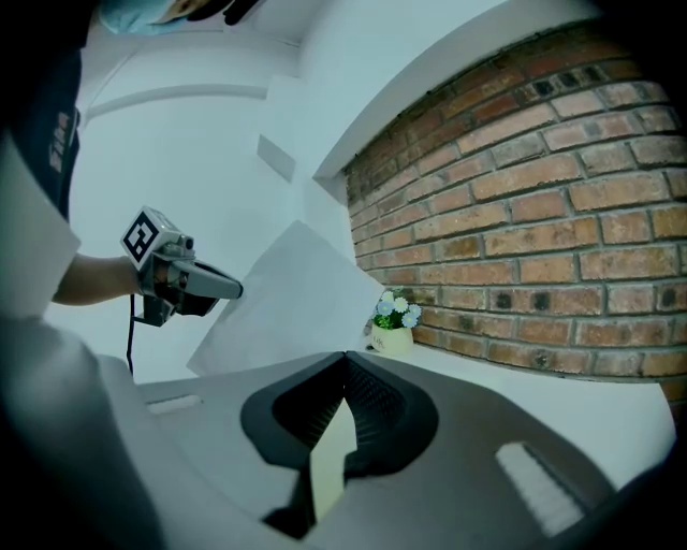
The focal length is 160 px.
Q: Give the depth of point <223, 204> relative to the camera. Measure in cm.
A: About 56.5 centimeters from the camera.
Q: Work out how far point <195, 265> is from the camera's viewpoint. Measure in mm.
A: 192 millimeters from the camera.
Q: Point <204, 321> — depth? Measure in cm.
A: Roughly 50.1 centimeters from the viewpoint.
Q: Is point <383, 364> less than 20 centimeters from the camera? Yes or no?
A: yes
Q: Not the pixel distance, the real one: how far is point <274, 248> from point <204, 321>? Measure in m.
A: It comes to 0.561 meters.
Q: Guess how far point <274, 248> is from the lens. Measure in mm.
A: The depth is 241 millimeters.
